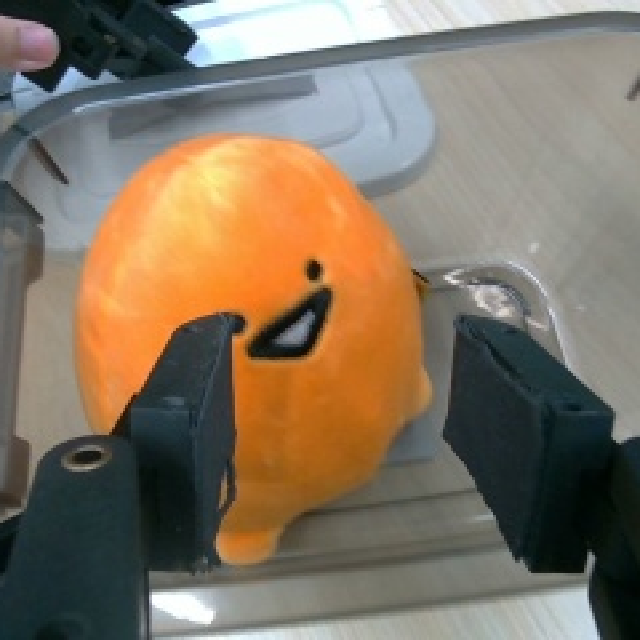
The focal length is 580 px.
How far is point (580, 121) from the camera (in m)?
0.215
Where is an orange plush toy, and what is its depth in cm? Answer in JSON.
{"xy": [244, 233], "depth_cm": 15.1}
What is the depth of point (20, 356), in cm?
17.5
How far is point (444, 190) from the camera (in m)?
0.316
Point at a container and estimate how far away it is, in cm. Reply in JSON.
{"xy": [612, 201], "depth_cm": 23.1}
